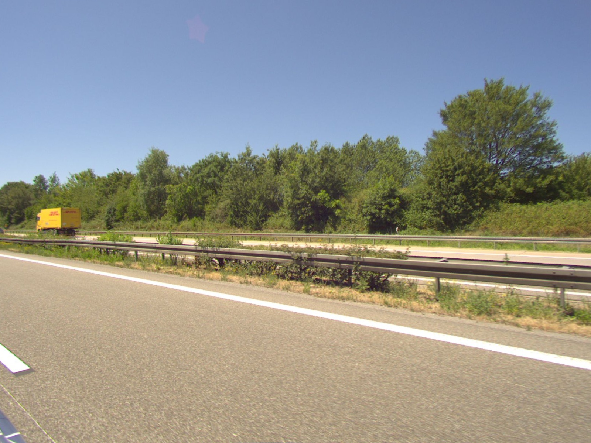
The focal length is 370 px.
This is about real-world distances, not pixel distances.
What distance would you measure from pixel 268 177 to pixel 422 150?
1642 centimetres

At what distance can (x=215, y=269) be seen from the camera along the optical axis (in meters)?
12.1

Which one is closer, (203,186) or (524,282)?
(524,282)

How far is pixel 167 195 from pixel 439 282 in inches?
2144

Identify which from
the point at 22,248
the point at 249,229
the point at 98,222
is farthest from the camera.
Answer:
the point at 98,222

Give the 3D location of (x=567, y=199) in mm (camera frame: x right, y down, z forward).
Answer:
(20928, -1688, 29670)

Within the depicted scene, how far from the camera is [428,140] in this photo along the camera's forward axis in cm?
3641

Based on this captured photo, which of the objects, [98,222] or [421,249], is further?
[98,222]

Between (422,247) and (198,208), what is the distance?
106 ft

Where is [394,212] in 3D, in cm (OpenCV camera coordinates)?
(833, -71, 3164)

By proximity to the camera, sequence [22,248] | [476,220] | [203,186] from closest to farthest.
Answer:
[22,248] → [476,220] → [203,186]

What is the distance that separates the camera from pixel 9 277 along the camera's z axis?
10.4 meters

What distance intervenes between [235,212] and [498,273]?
130ft

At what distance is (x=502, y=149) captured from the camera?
32.5 metres

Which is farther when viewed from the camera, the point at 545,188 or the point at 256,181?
the point at 256,181

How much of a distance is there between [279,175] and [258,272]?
3536 cm

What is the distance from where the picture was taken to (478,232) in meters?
27.8

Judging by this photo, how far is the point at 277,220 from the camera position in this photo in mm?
41382

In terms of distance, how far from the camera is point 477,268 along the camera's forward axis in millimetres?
6729

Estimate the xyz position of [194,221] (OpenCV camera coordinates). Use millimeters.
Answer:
(-13891, 28, 49743)

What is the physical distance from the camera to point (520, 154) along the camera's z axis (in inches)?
1217

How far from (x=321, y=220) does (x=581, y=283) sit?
1220 inches

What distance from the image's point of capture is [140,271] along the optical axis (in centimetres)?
1188
